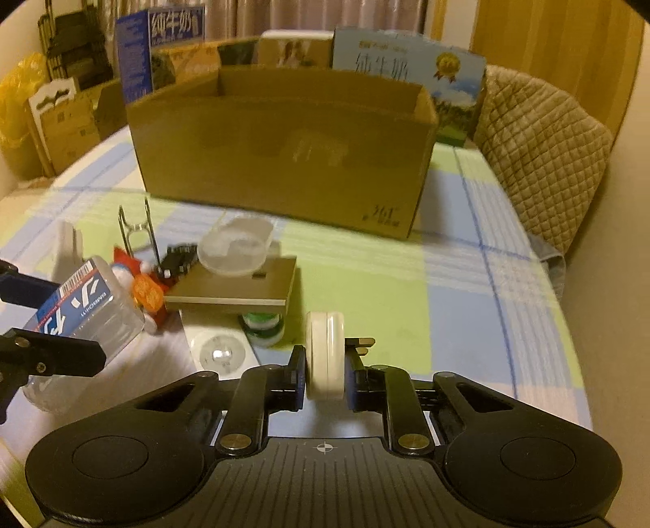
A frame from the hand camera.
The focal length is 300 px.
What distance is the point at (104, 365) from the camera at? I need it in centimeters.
11.3
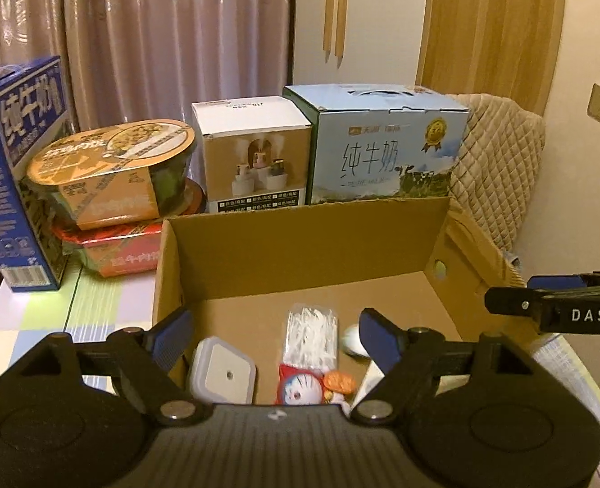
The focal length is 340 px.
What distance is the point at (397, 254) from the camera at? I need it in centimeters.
42.0
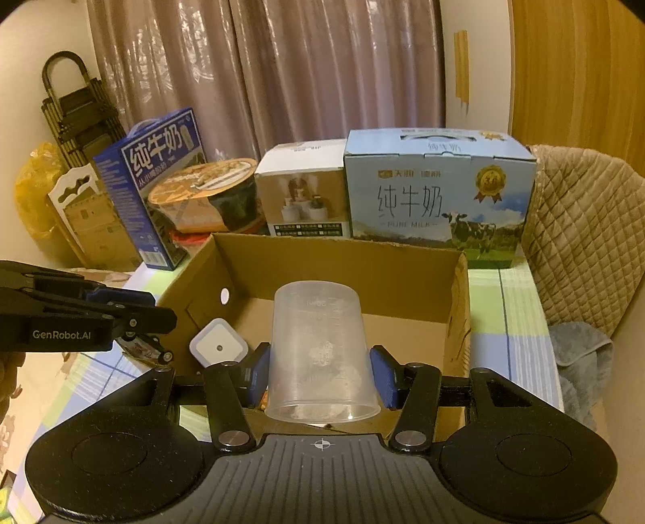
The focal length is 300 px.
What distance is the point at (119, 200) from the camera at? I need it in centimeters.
46.0
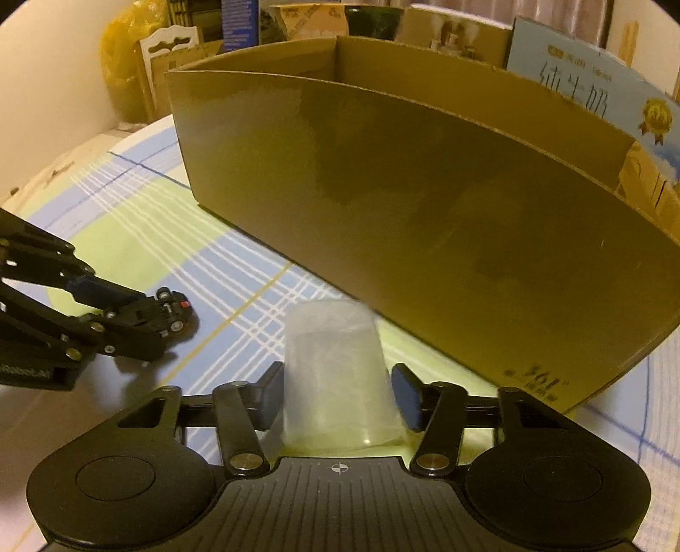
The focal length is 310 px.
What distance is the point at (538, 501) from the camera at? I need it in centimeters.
3.9
